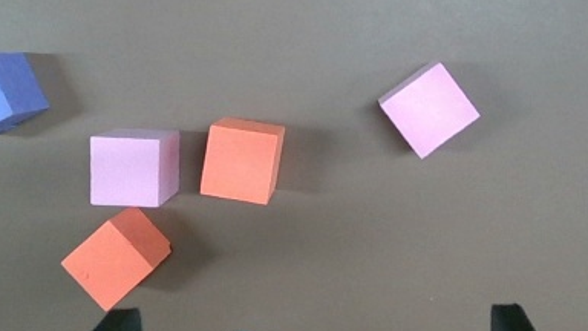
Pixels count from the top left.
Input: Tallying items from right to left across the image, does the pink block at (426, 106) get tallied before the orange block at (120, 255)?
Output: Yes.
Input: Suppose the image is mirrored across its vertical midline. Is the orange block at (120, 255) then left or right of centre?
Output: Right.
